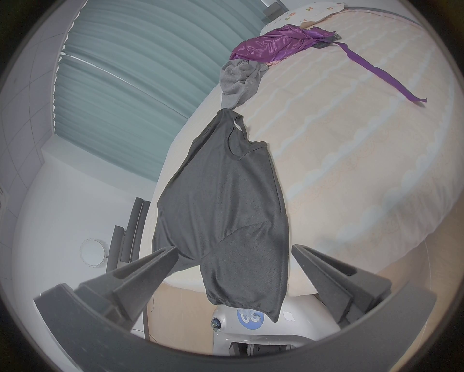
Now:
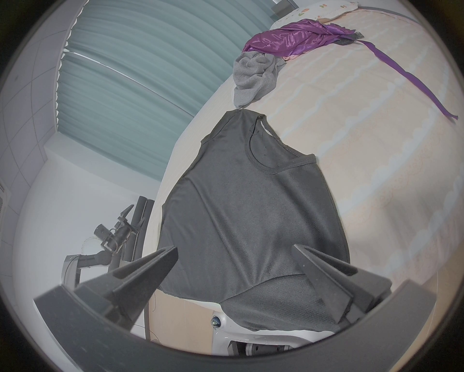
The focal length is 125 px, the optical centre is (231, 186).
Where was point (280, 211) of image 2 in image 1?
[249, 195]
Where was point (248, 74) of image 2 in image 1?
[232, 81]
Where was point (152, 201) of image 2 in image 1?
[148, 202]
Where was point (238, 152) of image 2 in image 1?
[222, 151]
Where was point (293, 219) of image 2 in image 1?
[257, 201]
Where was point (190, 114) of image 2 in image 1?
[185, 116]
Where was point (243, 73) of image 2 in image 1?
[228, 80]
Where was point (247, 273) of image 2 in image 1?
[224, 248]
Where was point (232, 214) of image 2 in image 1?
[215, 202]
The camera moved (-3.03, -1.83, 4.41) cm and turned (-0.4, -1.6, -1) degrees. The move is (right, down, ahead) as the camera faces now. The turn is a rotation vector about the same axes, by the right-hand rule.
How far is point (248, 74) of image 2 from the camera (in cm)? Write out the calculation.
Same point in image 1: (232, 81)
Lens distortion: too large to triangulate
Depth by eye ~ 29.4 cm
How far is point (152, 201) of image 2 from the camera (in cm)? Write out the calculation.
Same point in image 1: (148, 202)
Lens distortion: too large to triangulate
Depth by eye ~ 218.4 cm
